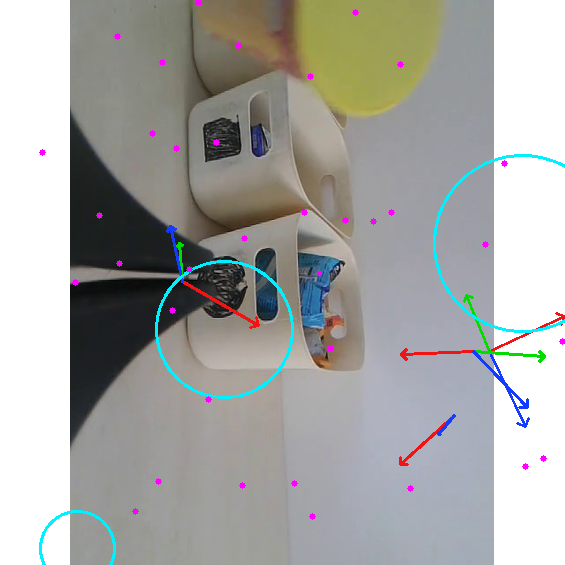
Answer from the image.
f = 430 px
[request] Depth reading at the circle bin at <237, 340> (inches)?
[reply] 18.1 in
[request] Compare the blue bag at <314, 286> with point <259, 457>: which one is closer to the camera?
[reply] the blue bag at <314, 286>
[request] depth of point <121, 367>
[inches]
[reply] 3.0 in
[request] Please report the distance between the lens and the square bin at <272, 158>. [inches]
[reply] 19.0 in
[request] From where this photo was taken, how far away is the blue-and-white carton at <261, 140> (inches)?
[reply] 19.7 in
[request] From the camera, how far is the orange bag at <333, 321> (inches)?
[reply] 23.3 in
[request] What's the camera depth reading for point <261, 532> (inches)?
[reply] 22.9 in
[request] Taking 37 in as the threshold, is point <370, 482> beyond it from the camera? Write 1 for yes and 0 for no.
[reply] 0
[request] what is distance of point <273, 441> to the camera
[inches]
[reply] 25.7 in
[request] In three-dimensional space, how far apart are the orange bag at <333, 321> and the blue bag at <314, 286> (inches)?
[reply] 4.1 in
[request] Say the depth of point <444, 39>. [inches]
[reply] 26.8 in
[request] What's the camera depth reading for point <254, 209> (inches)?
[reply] 20.8 in
